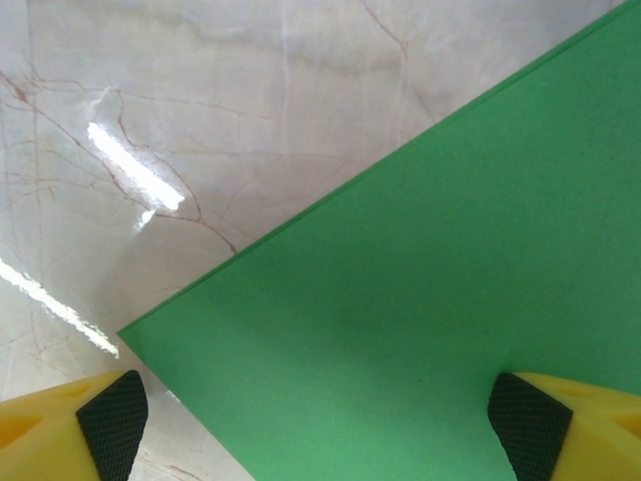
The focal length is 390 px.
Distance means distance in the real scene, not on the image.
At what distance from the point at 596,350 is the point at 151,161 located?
0.102m

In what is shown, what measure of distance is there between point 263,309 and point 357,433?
41 mm

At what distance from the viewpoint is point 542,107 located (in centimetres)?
6.9

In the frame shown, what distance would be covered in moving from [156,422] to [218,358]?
28 millimetres

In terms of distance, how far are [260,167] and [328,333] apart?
3.9 cm

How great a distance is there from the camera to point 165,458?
10.5 centimetres

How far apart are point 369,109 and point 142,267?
2.26 inches

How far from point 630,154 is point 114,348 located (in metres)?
0.115

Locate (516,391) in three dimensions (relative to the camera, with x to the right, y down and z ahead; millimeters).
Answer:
(43, 32, 84)

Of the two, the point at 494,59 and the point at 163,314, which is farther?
the point at 163,314

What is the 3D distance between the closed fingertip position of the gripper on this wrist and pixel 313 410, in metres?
0.007

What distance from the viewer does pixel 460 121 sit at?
71 millimetres

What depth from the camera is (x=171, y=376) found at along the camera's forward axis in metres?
0.095

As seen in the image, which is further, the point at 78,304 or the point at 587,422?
the point at 78,304

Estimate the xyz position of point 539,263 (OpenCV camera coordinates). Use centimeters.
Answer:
(4.5, 0.4, 7.9)

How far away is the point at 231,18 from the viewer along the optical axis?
68 mm

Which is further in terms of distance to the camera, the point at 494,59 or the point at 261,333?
the point at 261,333

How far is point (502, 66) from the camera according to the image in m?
0.067

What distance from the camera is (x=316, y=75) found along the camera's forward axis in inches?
2.75

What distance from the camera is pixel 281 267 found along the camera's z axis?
83mm

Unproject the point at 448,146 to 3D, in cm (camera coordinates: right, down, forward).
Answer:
(2.4, -1.8, 7.3)

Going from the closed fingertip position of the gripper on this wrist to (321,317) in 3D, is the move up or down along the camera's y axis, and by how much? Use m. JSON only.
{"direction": "up", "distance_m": 0.019}

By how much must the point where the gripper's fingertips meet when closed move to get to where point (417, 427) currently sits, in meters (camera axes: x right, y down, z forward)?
(0.023, 0.010, 0.003)

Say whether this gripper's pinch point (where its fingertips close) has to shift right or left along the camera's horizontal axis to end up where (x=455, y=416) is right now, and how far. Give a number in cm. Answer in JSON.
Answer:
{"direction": "right", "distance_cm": 3.2}

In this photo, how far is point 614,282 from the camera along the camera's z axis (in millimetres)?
79
